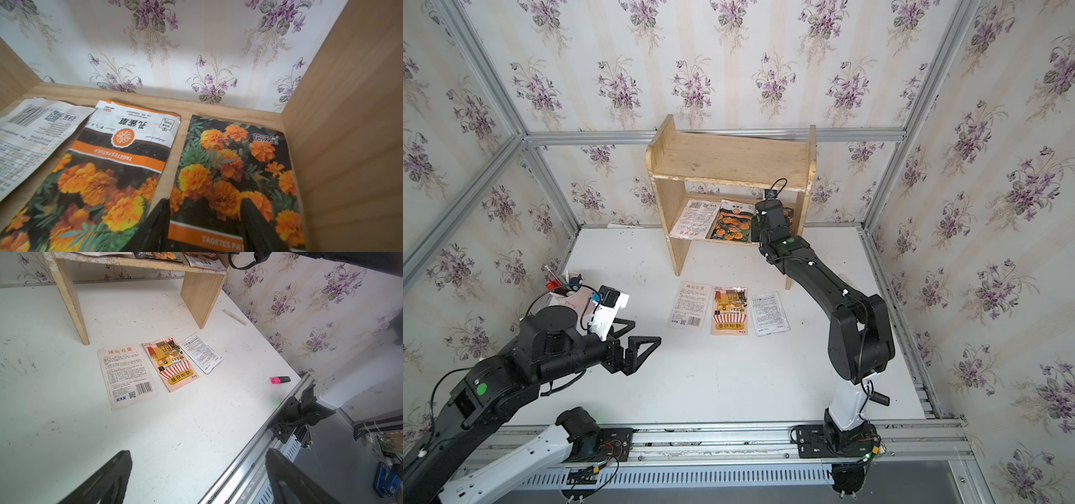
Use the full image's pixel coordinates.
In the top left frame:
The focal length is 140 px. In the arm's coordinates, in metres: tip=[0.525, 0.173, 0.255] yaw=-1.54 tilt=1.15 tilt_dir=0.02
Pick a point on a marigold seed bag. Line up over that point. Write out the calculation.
Marigold seed bag: at (231, 174)
Where the gripper would land: (203, 214)
Offset right in the image: about 0.027 m
Offset up in the image: about 0.032 m
Image right, in the arm's axes = (cos(yaw), sin(yaw)) = (cos(-1.54), sin(-1.54)) = (0.031, -1.000)
Image up, in the arm's axes = (-sin(yaw), cos(yaw)) = (1.000, 0.031)
Move = offset right * image right + offset up * image up = 0.027 * (0.031, -1.000) + 0.032 * (1.000, 0.031) = (0.033, -0.026) m
New position = tip + move = (0.525, 0.173) + (0.033, -0.026) = (0.558, 0.147) m
Distance to move = sqrt(0.033^2 + (-0.026)^2) = 0.042 m
Already lined up (within 0.02 m)? 0.042 >= 0.02, so no
